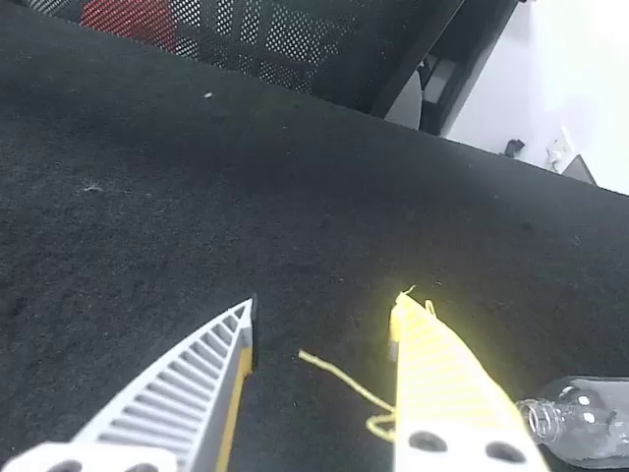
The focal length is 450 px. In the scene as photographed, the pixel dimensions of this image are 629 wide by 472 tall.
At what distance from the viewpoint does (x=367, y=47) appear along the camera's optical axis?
17.71 inches

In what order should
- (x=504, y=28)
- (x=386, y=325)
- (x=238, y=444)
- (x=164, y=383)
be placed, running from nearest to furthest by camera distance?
(x=164, y=383), (x=238, y=444), (x=386, y=325), (x=504, y=28)

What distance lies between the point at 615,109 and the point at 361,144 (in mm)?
1160

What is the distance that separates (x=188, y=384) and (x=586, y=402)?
0.211 m

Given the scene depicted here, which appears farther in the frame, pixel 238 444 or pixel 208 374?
pixel 238 444

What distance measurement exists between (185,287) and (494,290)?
0.670ft

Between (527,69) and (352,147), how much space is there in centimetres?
147.2

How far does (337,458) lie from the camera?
0.203 meters

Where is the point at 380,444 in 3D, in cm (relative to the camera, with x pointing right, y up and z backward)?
(3.7, -10.0, -21.2)

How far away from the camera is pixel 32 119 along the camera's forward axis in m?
0.322

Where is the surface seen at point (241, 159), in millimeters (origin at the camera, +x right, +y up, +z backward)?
(-46, 55, -342)

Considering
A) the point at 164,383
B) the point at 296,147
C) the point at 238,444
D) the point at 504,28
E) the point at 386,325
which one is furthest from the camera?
the point at 504,28

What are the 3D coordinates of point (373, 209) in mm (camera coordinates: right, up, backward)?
(55, 17, -336)

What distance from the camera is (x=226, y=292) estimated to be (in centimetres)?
25.2

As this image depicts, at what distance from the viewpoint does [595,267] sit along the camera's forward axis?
13.80 inches

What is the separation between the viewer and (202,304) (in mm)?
243

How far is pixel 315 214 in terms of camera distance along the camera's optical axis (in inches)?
12.48

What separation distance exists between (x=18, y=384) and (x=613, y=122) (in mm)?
1442

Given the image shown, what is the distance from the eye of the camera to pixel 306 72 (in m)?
0.493

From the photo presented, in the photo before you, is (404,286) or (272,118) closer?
(404,286)

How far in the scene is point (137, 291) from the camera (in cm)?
24.0

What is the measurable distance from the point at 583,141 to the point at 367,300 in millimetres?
1355
